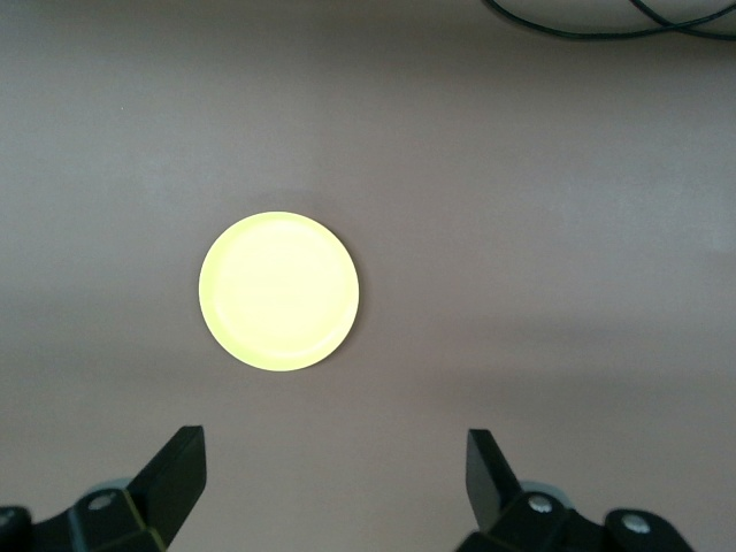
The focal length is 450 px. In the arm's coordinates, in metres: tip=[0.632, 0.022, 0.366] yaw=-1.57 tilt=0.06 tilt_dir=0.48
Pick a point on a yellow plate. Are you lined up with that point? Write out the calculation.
Yellow plate: at (278, 290)
Where the gripper would land: (366, 307)
Gap right in the image ~ -0.104 m
Gap up in the image ~ 0.022 m
Image right, in the arm's axes = (cos(yaw), sin(yaw)) = (cos(-1.57), sin(-1.57)) = (0.001, -1.000)
Image up, in the arm's axes = (-sin(yaw), cos(yaw)) = (1.000, 0.001)
Move = gap right * image right + gap up * image up = -0.104 * (0.001, -1.000) + 0.022 * (1.000, 0.001) = (0.022, 0.104) m
New position = tip + move = (0.632, 0.022) + (0.022, 0.104) = (0.654, 0.126) m
Length of the move = sqrt(0.022**2 + 0.104**2) = 0.106 m
Lined up (within 0.02 m)? 0.106 >= 0.02, so no
